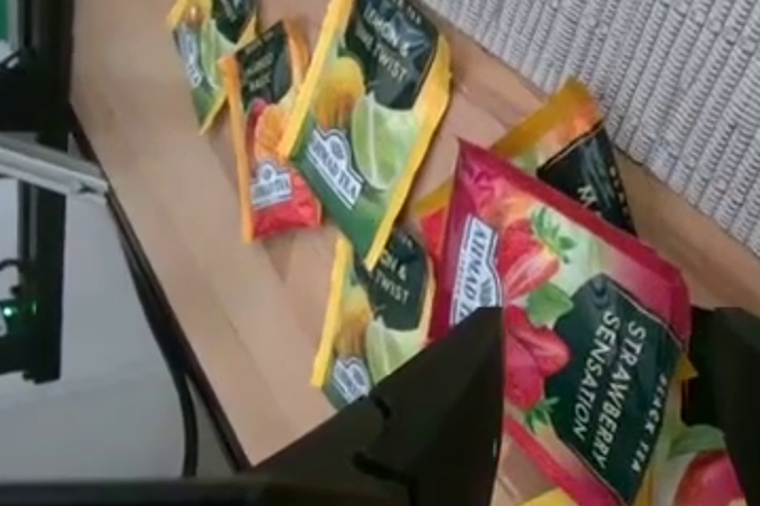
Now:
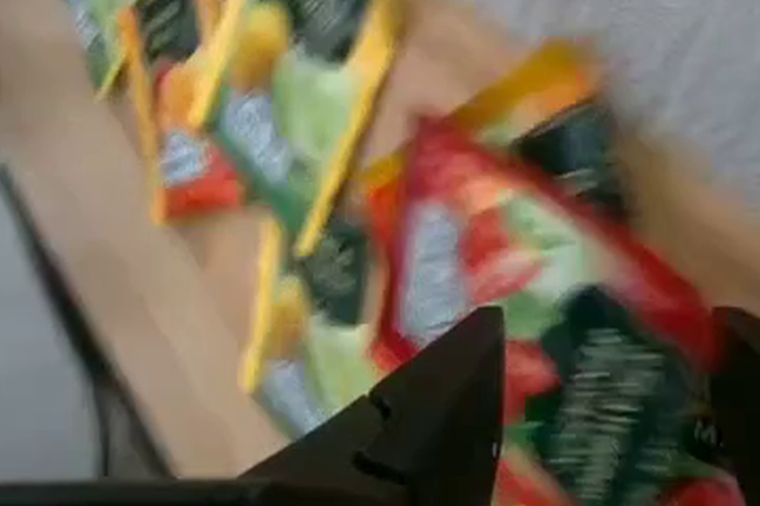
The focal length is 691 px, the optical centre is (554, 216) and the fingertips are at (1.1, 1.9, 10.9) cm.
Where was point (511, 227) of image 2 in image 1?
[537, 233]
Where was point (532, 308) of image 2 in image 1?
[550, 298]
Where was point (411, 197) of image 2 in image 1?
[457, 215]
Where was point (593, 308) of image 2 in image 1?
[600, 295]
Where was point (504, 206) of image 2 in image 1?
[532, 216]
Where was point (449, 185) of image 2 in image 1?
[488, 202]
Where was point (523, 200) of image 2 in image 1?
[548, 209]
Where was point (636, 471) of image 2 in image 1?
[641, 432]
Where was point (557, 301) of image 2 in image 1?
[572, 291]
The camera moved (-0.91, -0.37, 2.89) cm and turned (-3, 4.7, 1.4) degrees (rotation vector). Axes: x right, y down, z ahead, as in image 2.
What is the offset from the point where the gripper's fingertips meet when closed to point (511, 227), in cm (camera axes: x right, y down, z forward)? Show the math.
In image 1: (537, 233)
Lens distortion: small
Corrected for the turn = (537, 233) rotated by (3, -4.7, -1.4) degrees = (480, 198)
Disparity in x = 480 - 511 = -31 px
Pixels from centre = 480 - 554 = -74 px
Depth = (focal length × move right - pixels from centre × move ahead) / disparity = (691 × (-0.91) - (-74) × 2.89) / (-31) = (-628.81 - (-213.86)) / (-31) = -414.95 / (-31) = 13.4 cm
Right of the camera = (x - centre x) × depth / focal length = (511 - 554) × 13.4 / 691 = -0.8 cm
Down from the camera = (y - centre y) × depth / focal length = (227 - 216) × 13.4 / 691 = 0.2 cm
Offset = (right, down, depth) - fingertips = (-0.8, 0.2, 13.4) - (1.1, 1.9, 10.9) = (-1.9, -1.7, 2.5) cm
Between the fingers? no
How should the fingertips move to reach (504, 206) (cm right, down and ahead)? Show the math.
In image 1: (532, 216)
Lens distortion: small
Corrected for the turn = (532, 216) rotated by (3, -4.7, -1.4) degrees = (474, 181)
Disparity in x = 474 - 504 = -30 px
Pixels from centre = 474 - 554 = -80 px
Depth = (focal length × move right - pixels from centre × move ahead) / disparity = (691 × (-0.91) - (-80) × 2.89) / (-30) = (-628.81 - (-231.2)) / (-30) = -397.61 / (-30) = 13.3 cm
Right of the camera = (x - centre x) × depth / focal length = (504 - 554) × 13.3 / 691 = -1.0 cm
Down from the camera = (y - centre y) × depth / focal length = (206 - 216) × 13.3 / 691 = -0.2 cm
Offset = (right, down, depth) - fingertips = (-1.0, -0.2, 13.3) - (1.1, 1.9, 10.9) = (-2.1, -2.1, 2.4) cm
Between the fingers? no
